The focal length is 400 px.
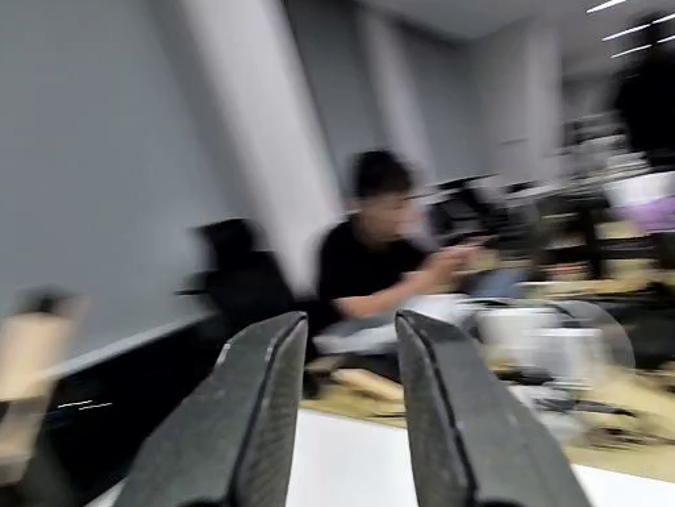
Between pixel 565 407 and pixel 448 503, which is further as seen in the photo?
pixel 565 407

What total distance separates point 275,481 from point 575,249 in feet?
3.639

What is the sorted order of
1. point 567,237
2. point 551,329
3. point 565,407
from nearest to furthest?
1. point 565,407
2. point 551,329
3. point 567,237

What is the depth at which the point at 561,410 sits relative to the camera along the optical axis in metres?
0.440

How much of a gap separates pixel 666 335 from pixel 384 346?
42.5 cm

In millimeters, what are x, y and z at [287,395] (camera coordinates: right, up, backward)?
(-9, -26, -71)

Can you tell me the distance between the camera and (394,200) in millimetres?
1162

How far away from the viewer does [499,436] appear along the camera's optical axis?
57 millimetres

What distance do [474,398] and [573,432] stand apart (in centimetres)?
47.2

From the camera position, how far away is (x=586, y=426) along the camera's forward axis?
424 mm

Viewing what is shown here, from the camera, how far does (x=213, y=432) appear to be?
0.055 metres

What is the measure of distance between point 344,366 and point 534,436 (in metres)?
0.727

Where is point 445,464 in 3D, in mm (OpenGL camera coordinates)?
(17, -33, -58)

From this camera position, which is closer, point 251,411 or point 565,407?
point 251,411

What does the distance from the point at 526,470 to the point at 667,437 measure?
1.642ft

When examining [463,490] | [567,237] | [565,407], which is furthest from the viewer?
[567,237]

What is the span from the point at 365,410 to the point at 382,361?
0.133m

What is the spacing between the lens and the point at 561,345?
509 mm

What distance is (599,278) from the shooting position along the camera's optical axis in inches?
37.96

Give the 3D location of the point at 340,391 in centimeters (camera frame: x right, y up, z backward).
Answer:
(0.5, -25.1, -70.1)

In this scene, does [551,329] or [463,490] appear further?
[551,329]

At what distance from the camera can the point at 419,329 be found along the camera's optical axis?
0.256ft

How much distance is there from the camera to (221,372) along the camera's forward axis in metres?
0.066
